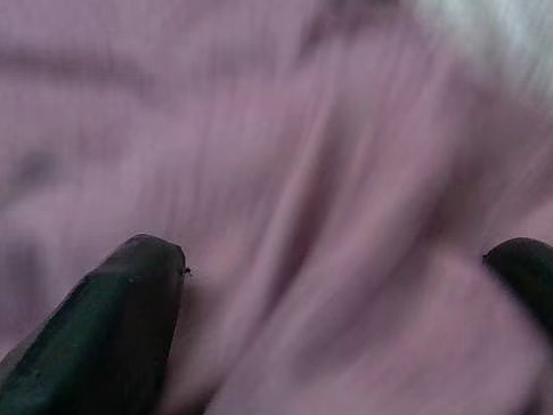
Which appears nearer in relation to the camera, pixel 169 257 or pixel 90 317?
pixel 90 317

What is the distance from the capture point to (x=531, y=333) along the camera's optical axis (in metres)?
0.080

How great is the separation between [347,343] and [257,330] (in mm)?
18

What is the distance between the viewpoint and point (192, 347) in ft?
0.290

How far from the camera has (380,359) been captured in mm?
80

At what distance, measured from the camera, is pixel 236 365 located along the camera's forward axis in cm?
8.6

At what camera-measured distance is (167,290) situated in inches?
3.37

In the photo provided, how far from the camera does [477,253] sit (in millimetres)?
99

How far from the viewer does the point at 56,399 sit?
2.24 inches

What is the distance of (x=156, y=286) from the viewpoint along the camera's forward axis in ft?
0.272

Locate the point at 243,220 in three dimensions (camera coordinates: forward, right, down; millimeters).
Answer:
(106, -7, 3)

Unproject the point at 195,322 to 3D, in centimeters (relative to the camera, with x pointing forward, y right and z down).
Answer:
(9.2, -1.6, 2.3)

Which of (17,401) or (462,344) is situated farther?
(462,344)

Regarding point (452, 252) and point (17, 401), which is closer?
point (17, 401)

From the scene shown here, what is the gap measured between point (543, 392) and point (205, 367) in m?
0.058

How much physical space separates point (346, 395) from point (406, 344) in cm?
1.5

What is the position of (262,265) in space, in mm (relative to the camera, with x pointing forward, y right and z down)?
(96, -3, 12)

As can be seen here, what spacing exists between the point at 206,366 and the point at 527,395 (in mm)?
56

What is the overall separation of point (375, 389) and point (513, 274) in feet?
0.117

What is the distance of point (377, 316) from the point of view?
0.086 meters

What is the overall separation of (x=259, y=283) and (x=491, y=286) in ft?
0.153
